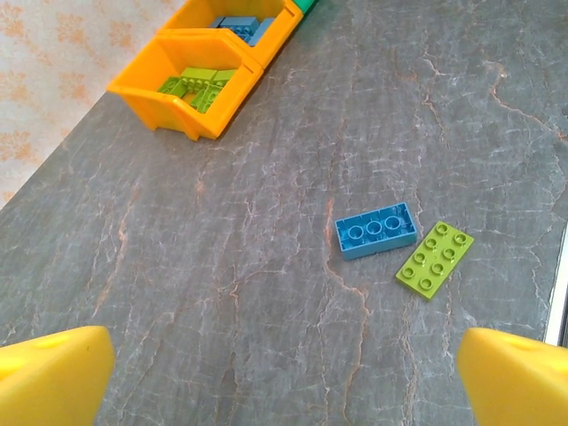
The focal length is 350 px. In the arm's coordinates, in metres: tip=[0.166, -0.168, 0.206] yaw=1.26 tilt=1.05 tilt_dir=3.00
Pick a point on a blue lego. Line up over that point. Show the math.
Blue lego: pixel (387, 228)
Where the gripper would land: (367, 404)
Error right in the image ≈ 0.037 m
Error up in the image ≈ 0.130 m
Image right, in the arm's axes = (cos(yaw), sin(yaw)) = (cos(1.26), sin(1.26)) = (0.306, 0.952)
Image up, in the arm's axes = (-sin(yaw), cos(yaw)) = (-0.952, 0.306)
Move = error right × image right + error up × image up = 0.037 × (0.306, 0.952) + 0.130 × (-0.952, 0.306) = (-0.112, 0.075) m
New position = tip + move = (0.166, -0.168) + (-0.112, 0.075) = (0.054, -0.093) m
Length of the move = √((-0.112)² + 0.075²) = 0.135 m
Already lined up (within 0.02 m)? 0.135 ≥ 0.02, so no
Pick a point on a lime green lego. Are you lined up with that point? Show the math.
Lime green lego: pixel (445, 246)
Where the gripper would land: (367, 404)
Error right in the image ≈ 0.080 m
Error up in the image ≈ 0.112 m
Image right, in the arm's axes = (cos(yaw), sin(yaw)) = (cos(1.26), sin(1.26)) = (0.306, 0.952)
Image up, in the arm's axes = (-sin(yaw), cos(yaw)) = (-0.952, 0.306)
Move = error right × image right + error up × image up = 0.080 × (0.306, 0.952) + 0.112 × (-0.952, 0.306) = (-0.082, 0.110) m
New position = tip + move = (0.166, -0.168) + (-0.082, 0.110) = (0.084, -0.058) m
Length of the move = √((-0.082)² + 0.110²) = 0.137 m
Lined up (within 0.02 m)? 0.137 ≥ 0.02, so no
